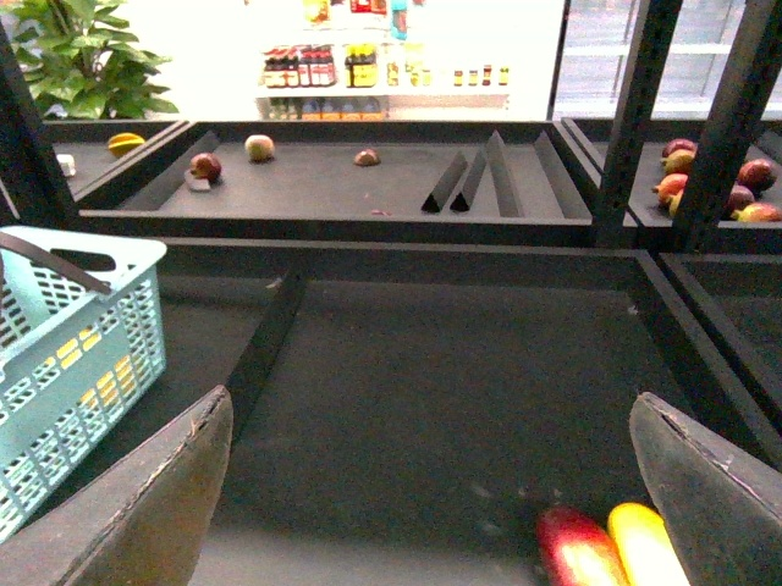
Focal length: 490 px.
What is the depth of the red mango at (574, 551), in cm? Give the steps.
Actual span ≈ 6.5 cm
Edge pixels: (543, 562), (611, 539)
Apparent span = sqrt((611 - 543)^2 + (562 - 539)^2) = 72 px
Distance from the camera = focal length * actual span / apparent span = 490 * 6.5 / 72 = 44.2 cm
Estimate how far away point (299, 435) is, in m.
0.598
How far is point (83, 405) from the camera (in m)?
0.526
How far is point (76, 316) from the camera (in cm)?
46.9
